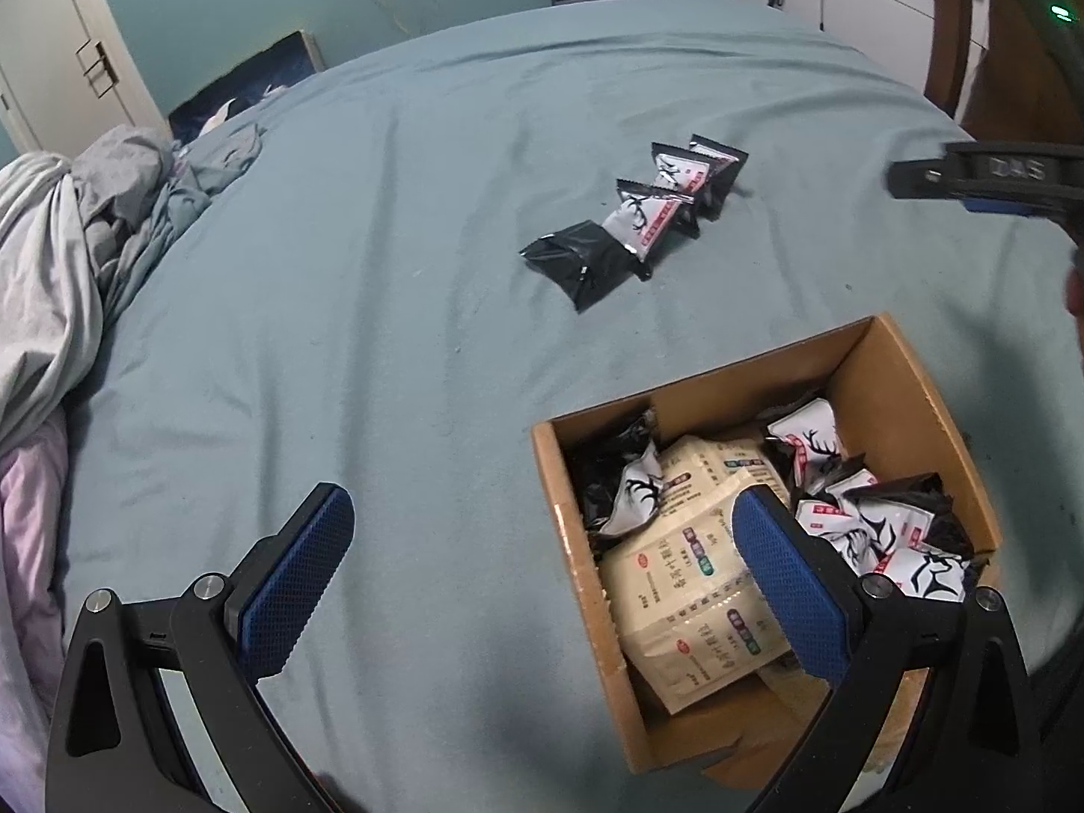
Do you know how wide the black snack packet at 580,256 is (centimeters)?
For the black snack packet at 580,256, the width is 5.5 cm.

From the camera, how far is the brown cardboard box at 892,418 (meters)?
The camera is separated from the brown cardboard box at 892,418 by 0.175 m.

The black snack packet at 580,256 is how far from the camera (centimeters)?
Looking through the camera, the black snack packet at 580,256 is about 28.6 cm away.

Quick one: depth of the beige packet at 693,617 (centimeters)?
The camera sees the beige packet at 693,617 at a depth of 14.8 cm.

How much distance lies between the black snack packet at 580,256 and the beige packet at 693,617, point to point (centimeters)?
The distance of the black snack packet at 580,256 from the beige packet at 693,617 is about 21.5 cm.

